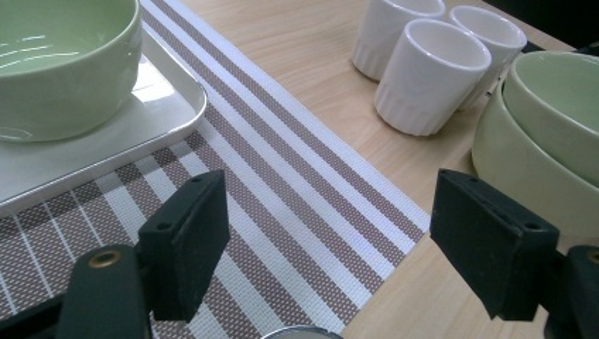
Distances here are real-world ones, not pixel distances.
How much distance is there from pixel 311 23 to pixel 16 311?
1.077 ft

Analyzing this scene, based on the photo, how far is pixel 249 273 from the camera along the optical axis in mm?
158

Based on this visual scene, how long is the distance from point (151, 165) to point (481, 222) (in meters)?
0.18

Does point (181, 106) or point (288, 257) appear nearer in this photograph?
point (288, 257)

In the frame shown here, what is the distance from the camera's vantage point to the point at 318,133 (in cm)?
23.1

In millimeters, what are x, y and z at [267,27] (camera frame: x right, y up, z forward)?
(-33, 145, 311)

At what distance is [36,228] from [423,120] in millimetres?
247

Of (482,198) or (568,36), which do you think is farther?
(568,36)

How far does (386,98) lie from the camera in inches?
9.34

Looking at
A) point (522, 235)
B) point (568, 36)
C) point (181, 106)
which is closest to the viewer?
point (522, 235)

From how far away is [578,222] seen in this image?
168 mm

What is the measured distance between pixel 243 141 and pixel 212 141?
0.068ft

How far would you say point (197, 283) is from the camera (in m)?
0.07

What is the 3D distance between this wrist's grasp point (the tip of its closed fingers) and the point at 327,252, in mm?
72

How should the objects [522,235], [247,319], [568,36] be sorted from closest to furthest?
[522,235] → [247,319] → [568,36]

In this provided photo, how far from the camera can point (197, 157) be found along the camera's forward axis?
19.7 centimetres

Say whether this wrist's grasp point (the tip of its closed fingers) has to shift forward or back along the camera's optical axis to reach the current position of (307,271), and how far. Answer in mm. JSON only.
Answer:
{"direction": "forward", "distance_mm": 51}

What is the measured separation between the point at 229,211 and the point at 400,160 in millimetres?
131

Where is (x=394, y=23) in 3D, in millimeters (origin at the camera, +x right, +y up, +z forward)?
(75, 115, 240)

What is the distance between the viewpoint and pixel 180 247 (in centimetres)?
6.5

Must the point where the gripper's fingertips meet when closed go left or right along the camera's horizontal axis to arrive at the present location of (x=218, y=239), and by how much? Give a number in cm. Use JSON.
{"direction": "left", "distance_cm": 3.4}

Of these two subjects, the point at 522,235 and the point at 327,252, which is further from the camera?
the point at 327,252

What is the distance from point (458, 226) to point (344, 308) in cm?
9.1

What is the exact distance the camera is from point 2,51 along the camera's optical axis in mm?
191

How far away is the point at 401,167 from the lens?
225 mm

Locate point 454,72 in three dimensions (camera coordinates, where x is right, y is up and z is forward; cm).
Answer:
(9.9, 6.2, 19.6)

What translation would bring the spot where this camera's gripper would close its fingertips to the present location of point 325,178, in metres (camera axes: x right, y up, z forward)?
(0.007, 0.001, 0.092)
